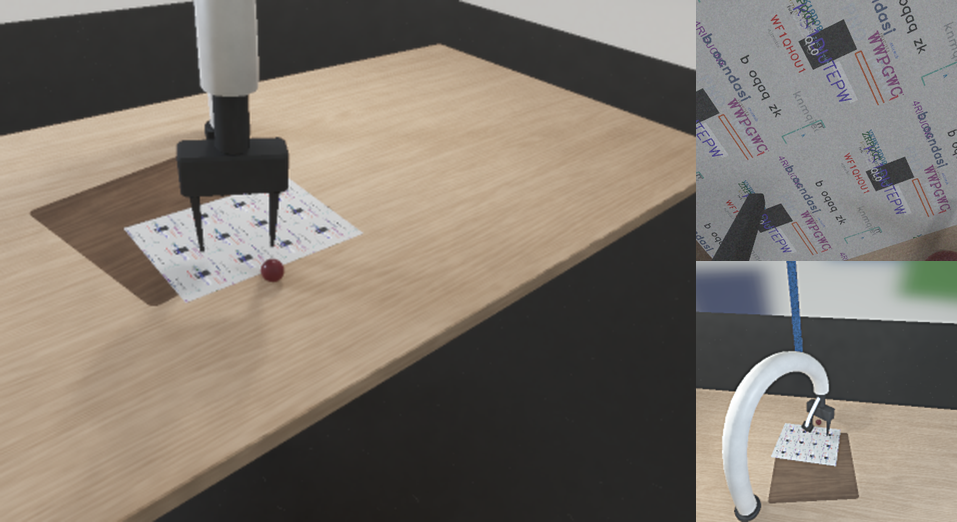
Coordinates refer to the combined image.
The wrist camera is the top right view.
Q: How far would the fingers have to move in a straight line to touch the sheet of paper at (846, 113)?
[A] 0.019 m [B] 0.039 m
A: [B]
